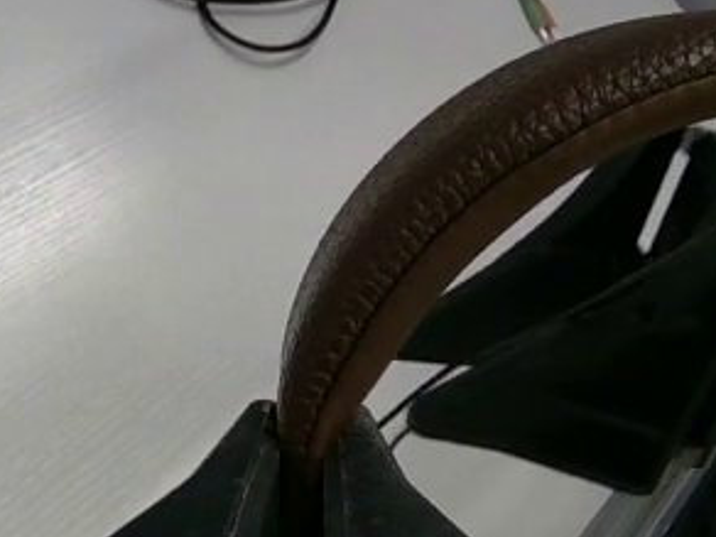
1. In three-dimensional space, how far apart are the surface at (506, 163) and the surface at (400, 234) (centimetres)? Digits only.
1.5
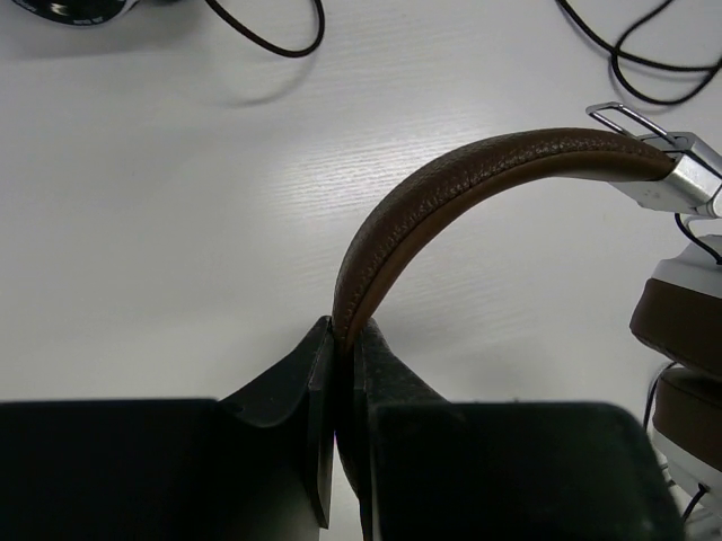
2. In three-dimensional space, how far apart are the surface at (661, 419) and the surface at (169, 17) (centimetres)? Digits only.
36.3
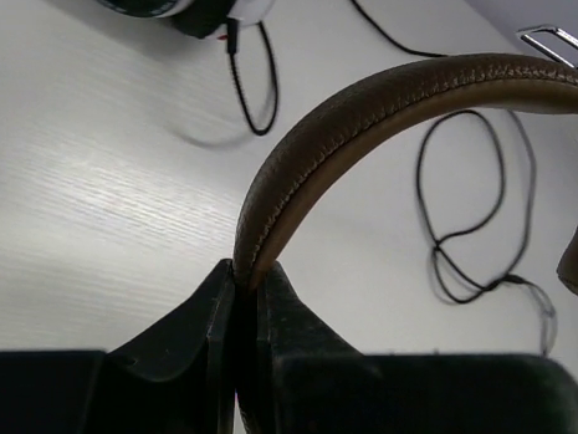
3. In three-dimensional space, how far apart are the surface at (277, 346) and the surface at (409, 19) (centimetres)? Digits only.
53.7
